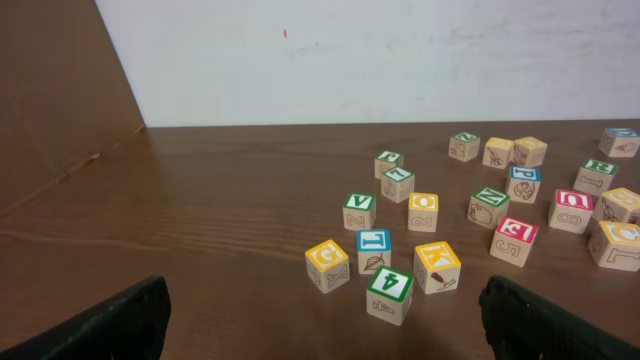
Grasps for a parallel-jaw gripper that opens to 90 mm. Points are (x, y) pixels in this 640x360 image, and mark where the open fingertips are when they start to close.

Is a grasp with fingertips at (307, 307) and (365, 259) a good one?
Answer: No

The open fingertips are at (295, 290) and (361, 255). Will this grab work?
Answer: No

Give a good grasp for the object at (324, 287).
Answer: [[302, 261], [336, 298]]

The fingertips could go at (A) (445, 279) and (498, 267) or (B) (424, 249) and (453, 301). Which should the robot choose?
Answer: B

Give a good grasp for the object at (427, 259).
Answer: [[399, 276], [465, 265]]

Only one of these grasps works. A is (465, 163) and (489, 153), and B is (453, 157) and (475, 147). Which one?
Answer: B

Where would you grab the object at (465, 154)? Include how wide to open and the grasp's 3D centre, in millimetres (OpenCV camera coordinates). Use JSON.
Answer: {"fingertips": [[442, 159], [484, 145]], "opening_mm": 76, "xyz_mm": [205, -40, 470]}

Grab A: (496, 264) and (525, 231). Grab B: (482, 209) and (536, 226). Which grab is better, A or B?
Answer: A

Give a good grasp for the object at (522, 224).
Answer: [[483, 236], [543, 259]]

